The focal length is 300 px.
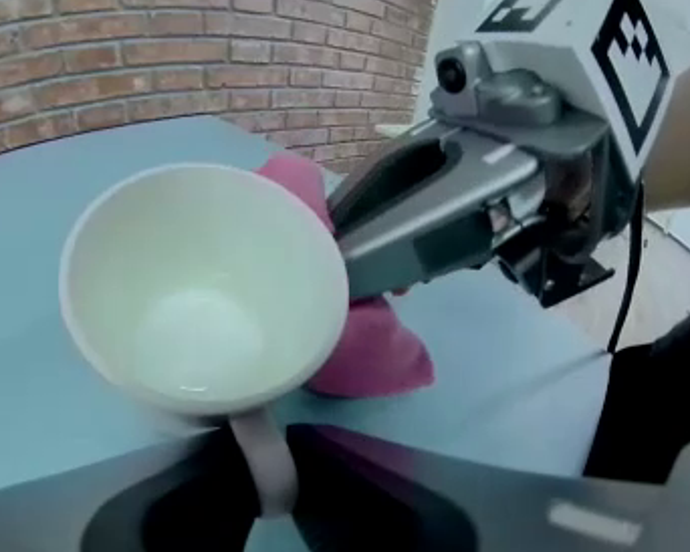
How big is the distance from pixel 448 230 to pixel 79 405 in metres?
0.185

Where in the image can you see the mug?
(202, 287)

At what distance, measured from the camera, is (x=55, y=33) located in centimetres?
27.6

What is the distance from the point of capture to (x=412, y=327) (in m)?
0.211

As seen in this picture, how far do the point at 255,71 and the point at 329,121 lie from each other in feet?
0.983

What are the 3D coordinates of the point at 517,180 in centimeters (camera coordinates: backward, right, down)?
(-11.0, 6.5, -3.4)

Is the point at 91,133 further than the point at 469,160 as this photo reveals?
Yes

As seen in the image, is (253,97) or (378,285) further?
(253,97)

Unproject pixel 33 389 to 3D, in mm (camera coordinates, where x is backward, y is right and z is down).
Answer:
(-100, -157, 63)

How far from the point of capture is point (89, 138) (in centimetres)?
39.0

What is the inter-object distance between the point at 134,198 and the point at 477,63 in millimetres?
160

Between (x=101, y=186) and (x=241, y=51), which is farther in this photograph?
(x=241, y=51)

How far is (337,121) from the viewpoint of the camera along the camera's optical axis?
34.92 inches

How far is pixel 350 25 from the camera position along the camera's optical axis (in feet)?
2.342

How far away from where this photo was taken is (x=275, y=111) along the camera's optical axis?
712 mm

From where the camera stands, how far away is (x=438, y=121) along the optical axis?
6.43 inches

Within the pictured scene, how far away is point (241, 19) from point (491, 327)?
0.726 metres

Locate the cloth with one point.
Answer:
(366, 343)

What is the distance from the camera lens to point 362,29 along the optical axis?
0.749 metres
